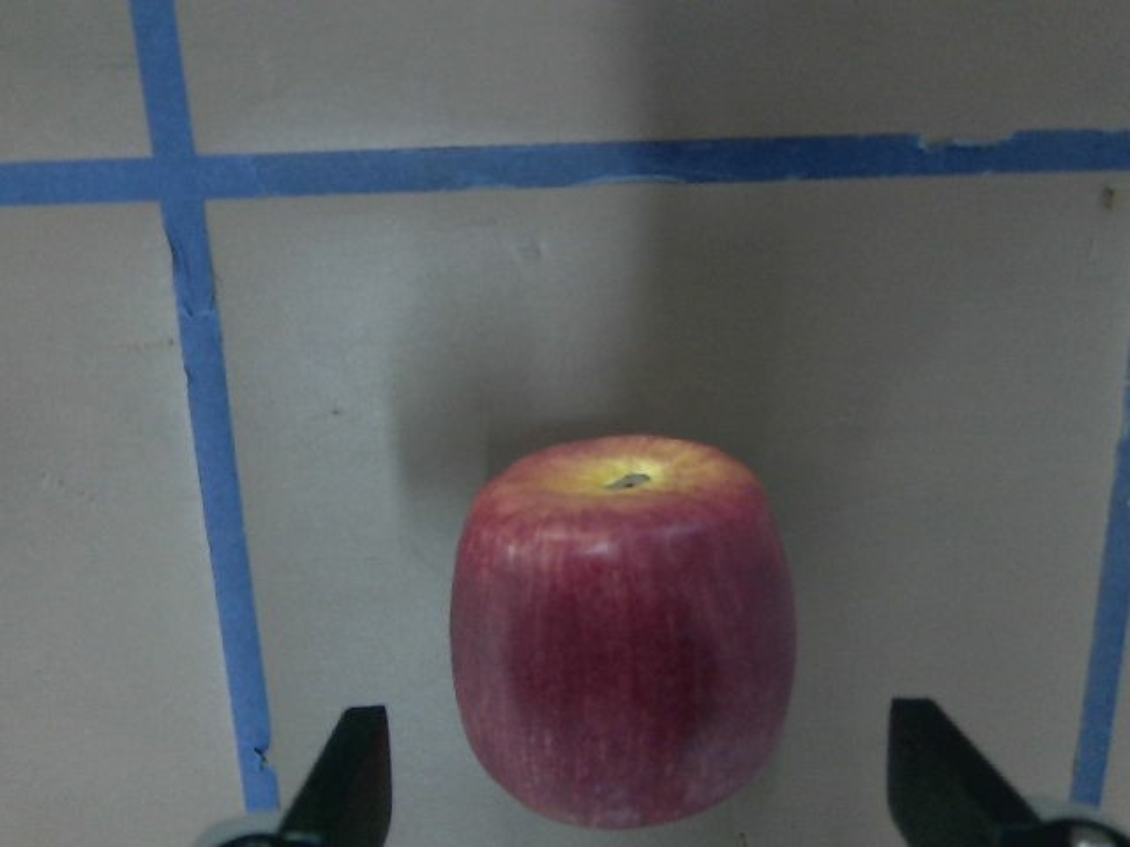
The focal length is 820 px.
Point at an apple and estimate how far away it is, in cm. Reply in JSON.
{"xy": [625, 625], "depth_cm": 14.9}
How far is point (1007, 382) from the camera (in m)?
0.211
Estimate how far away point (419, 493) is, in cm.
21.2
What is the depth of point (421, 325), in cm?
20.1
